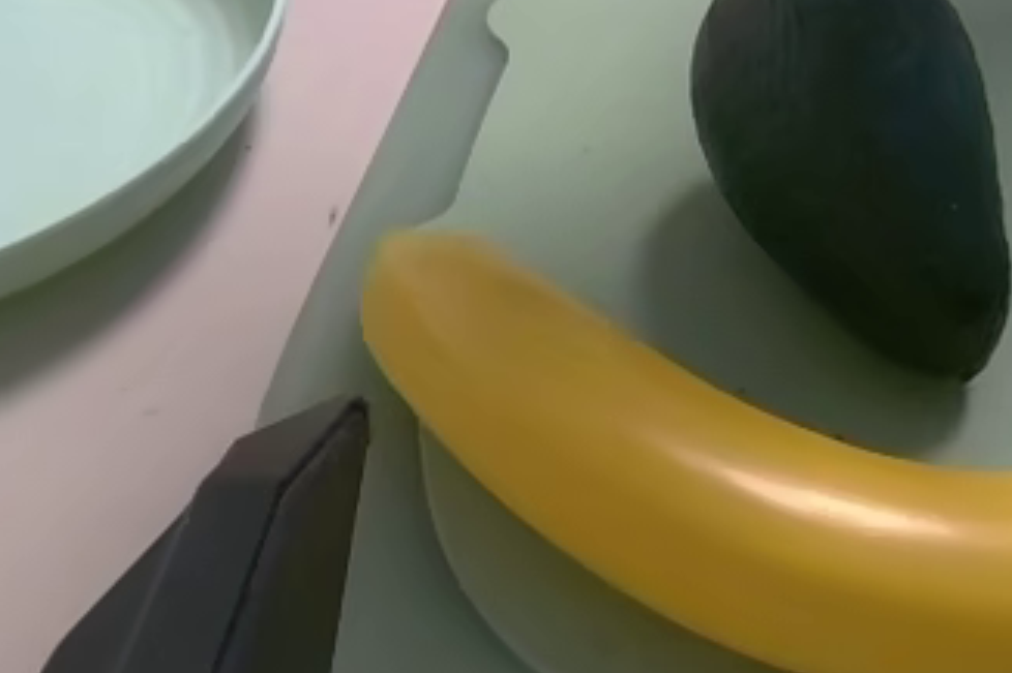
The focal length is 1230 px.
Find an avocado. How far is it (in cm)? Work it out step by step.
Location: (842, 119)
Edges: (720, 193), (990, 135)
Size in pixels = sqrt((990 - 720)^2 + (193 - 135)^2) = 276 px
Actual size: about 5.3 cm
Depth = focal length * actual size / size in pixels = 1230 * 5.3 / 276 = 23.6 cm
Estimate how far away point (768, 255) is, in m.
0.248
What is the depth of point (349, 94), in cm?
30.6
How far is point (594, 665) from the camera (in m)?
0.199
